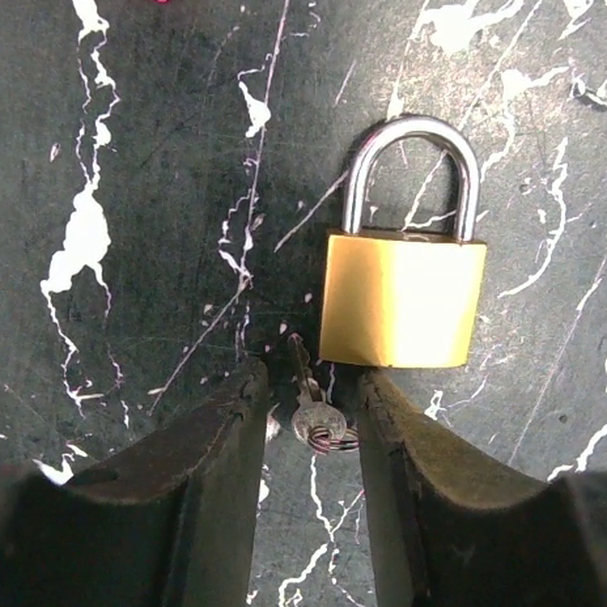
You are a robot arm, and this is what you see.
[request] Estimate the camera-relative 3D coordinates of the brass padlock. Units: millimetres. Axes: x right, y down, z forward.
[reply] 19, -7, 128
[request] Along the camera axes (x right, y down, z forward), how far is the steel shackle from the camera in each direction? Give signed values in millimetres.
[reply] 19, -39, 123
